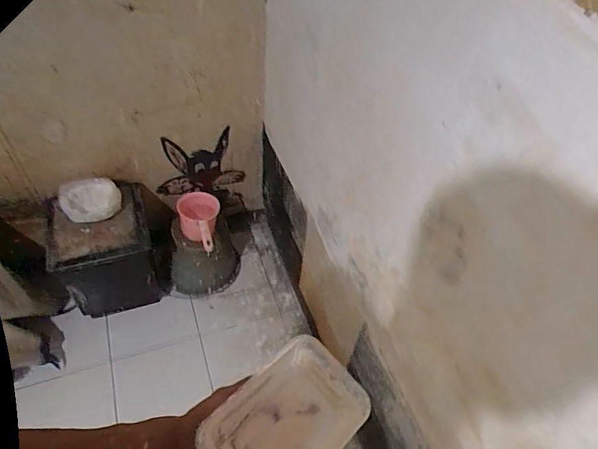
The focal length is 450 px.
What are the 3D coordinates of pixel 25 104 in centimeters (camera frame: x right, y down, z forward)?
(-74.4, -32.7, 123.4)

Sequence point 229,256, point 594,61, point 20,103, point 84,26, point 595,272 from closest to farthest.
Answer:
point 594,61 → point 595,272 → point 84,26 → point 20,103 → point 229,256

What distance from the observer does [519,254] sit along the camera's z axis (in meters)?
0.549

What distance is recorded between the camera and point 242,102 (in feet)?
4.596

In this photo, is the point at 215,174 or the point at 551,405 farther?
the point at 215,174

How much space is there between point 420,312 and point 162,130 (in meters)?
0.933

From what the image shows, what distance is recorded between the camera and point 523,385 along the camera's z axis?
587mm

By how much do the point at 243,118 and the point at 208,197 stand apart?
28.0cm

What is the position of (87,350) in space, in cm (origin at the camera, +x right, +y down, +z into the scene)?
(-69.2, 41.4, 148.5)

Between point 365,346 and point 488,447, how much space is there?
0.425 m

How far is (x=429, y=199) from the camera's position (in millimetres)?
707

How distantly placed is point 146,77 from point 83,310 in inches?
31.23

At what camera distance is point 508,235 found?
0.561m

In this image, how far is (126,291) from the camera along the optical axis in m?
1.534

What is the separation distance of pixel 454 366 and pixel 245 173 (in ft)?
3.455

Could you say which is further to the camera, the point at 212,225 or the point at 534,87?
the point at 212,225

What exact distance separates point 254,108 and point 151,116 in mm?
310

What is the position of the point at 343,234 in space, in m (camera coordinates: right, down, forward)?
(0.103, 0.023, 1.041)

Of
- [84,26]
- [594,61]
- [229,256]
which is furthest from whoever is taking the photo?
[229,256]

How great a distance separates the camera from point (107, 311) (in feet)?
5.048

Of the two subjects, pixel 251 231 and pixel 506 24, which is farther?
pixel 251 231

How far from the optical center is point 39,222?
4.441 feet

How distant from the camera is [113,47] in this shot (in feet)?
3.771
